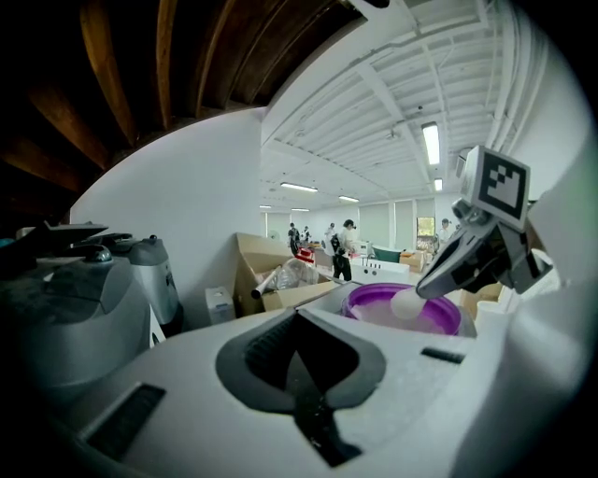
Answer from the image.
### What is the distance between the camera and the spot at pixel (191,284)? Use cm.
About 97.4 centimeters.

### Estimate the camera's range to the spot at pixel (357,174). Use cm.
About 334.4 centimeters.

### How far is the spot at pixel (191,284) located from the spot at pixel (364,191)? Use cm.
About 546.4 centimeters.

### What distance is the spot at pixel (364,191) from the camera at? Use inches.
About 186.4 inches.

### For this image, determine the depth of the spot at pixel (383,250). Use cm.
About 471.9 centimeters.

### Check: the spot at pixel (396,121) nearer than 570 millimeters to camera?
Nope.

